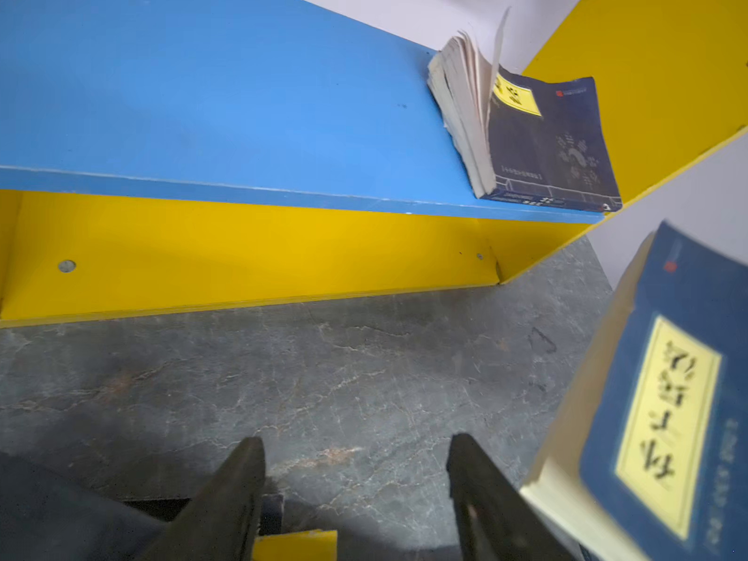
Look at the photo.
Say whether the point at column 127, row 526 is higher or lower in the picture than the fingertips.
In the picture, the point at column 127, row 526 appears lower than the fingertips.
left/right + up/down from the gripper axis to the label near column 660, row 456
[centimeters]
Move the gripper 11.5 cm to the right and 2.1 cm down.
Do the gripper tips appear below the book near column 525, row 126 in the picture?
Yes.
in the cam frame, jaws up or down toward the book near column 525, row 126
Direction: up.
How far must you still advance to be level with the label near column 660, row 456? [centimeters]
Something like 1.3 cm.
